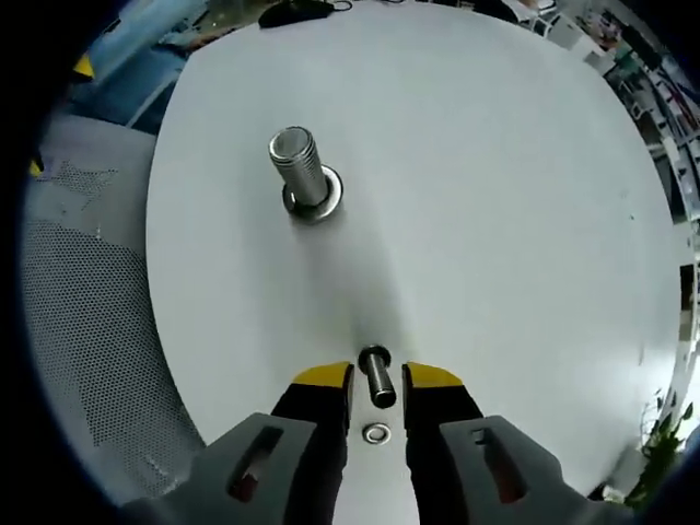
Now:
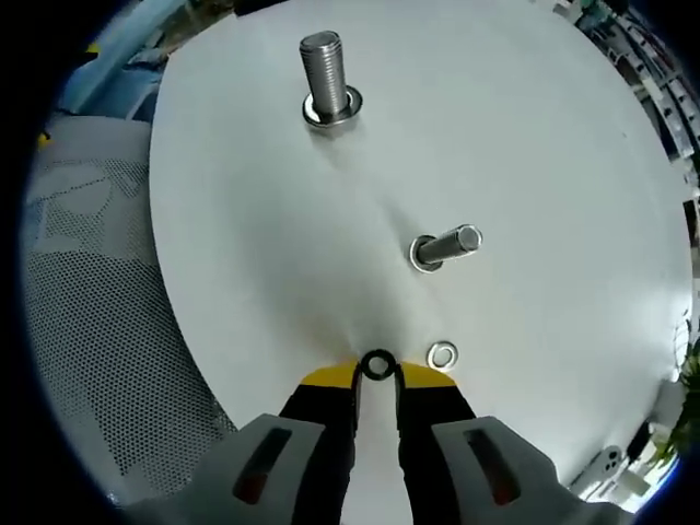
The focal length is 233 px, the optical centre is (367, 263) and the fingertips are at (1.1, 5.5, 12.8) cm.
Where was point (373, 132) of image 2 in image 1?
[357, 209]
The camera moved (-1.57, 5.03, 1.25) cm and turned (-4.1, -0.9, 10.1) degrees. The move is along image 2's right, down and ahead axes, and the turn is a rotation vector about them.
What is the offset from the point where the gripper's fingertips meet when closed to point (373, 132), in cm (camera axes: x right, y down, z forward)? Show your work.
In image 1: (357, 209)
Lens distortion: too large to triangulate
Depth ≈ 13.4 cm
Right of the camera ≈ 0.4 cm
Down from the camera ≈ -8.5 cm
From the fingertips = (right, down, depth) − fingertips = (0.4, -8.5, 13.4) − (1.1, 5.5, 12.8) = (-0.7, -14.0, 0.6) cm
Would the fingertips close on that exact spot? no
